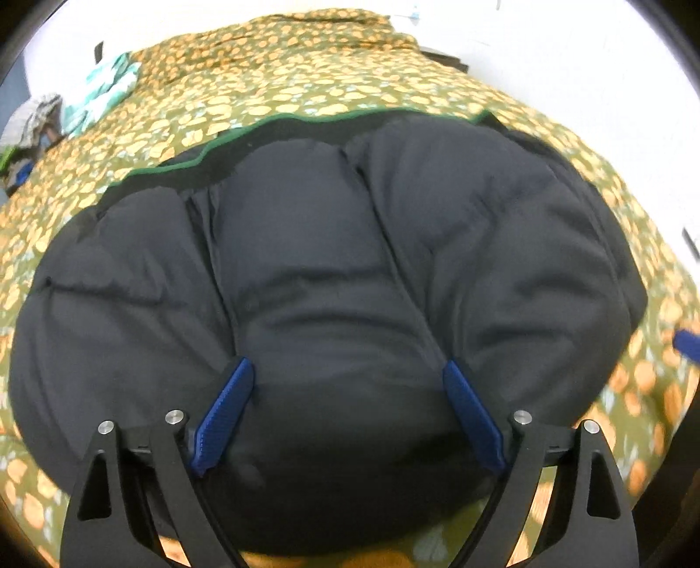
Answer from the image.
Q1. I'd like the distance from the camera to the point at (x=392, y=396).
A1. ~0.104 metres

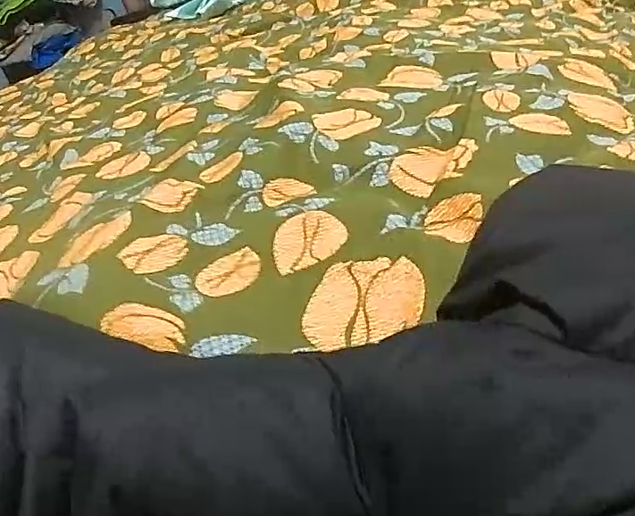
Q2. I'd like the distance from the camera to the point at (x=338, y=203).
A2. ~0.273 metres

